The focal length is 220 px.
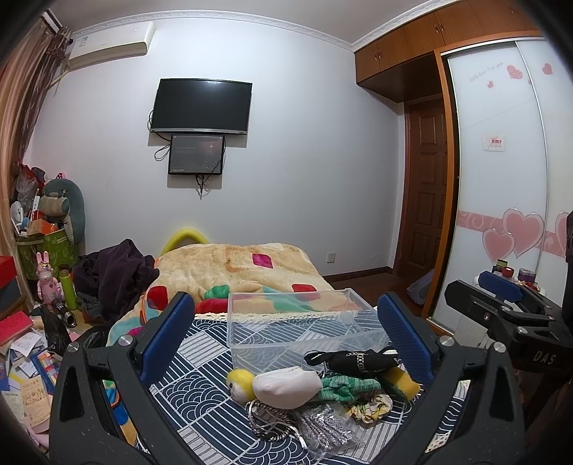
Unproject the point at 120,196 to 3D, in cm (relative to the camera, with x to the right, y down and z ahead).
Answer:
(-121.4, -25.7, 125.3)

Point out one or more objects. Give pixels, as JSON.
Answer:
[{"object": "clear bin", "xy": [293, 322]}]

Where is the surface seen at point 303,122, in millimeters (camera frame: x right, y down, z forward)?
(139, -906, 1672)

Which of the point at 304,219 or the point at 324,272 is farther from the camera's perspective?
the point at 324,272

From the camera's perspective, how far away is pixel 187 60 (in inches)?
47.41

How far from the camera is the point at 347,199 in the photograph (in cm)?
198.3

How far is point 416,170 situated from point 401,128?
53.9 centimetres

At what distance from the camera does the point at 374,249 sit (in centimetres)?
225.4

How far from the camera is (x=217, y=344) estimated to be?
1.095ft

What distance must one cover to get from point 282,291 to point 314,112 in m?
1.577

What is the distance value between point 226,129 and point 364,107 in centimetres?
139.0

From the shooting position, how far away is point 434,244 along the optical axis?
1.782m

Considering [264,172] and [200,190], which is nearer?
[200,190]

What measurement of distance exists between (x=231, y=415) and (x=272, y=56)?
212.4 centimetres

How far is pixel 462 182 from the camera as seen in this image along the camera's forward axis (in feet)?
3.319

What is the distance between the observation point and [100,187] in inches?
45.94

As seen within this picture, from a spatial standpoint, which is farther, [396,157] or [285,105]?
[396,157]

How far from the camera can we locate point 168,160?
1355 millimetres
